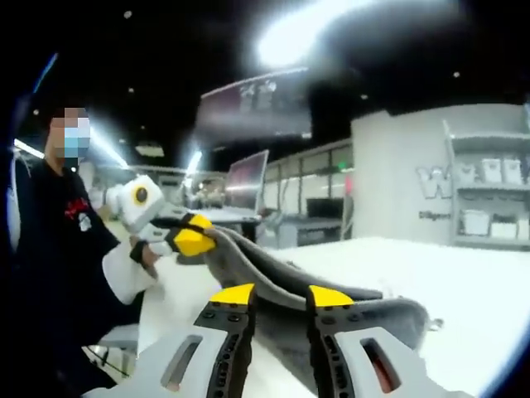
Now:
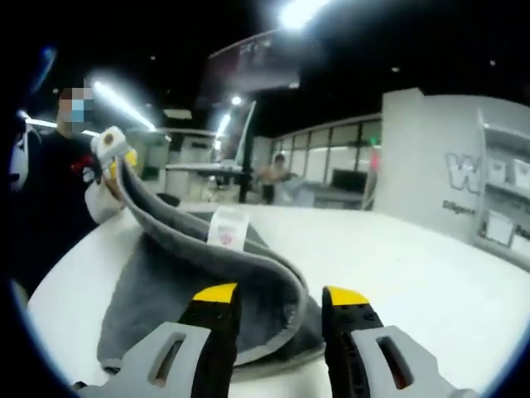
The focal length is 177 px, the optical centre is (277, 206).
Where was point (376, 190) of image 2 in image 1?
[354, 213]
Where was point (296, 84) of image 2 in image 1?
[309, 134]
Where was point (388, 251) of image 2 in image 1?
[403, 269]
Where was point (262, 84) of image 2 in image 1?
[269, 130]
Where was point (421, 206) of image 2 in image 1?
[399, 220]
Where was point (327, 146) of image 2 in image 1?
[298, 176]
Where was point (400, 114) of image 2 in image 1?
[369, 138]
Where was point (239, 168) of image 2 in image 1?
[258, 217]
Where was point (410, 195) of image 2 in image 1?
[386, 212]
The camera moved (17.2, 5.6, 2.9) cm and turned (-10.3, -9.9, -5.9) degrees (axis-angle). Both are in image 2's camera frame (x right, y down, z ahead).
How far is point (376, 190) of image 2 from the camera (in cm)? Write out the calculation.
Match in image 1: (354, 213)
Lens distortion: too large to triangulate
Depth by eye ≈ 240.7 cm
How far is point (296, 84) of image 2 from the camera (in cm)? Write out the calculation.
Match in image 1: (309, 134)
Lens distortion: too large to triangulate
Depth by eye ≈ 47.1 cm
